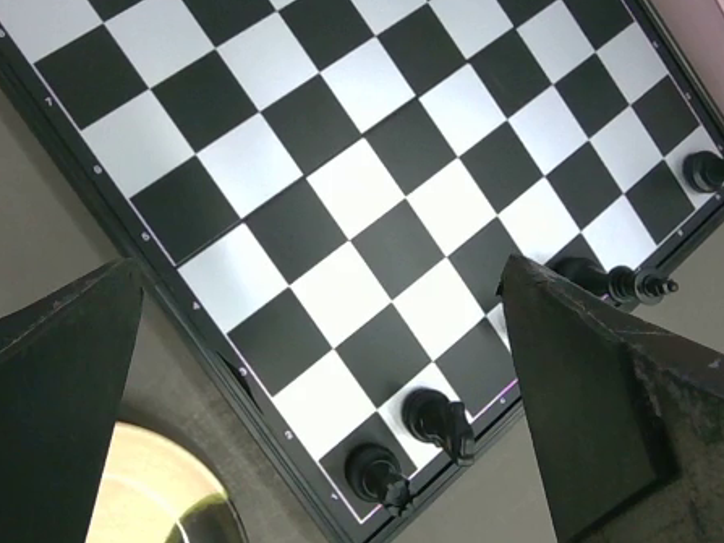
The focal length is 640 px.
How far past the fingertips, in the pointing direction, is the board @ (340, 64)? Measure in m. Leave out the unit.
0.164
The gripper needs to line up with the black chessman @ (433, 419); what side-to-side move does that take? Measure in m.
0.051 to the right
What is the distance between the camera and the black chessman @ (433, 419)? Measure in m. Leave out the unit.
0.280
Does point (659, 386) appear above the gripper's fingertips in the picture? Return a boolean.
False
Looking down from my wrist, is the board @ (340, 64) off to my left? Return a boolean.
False
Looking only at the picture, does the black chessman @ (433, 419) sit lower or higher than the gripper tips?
Lower
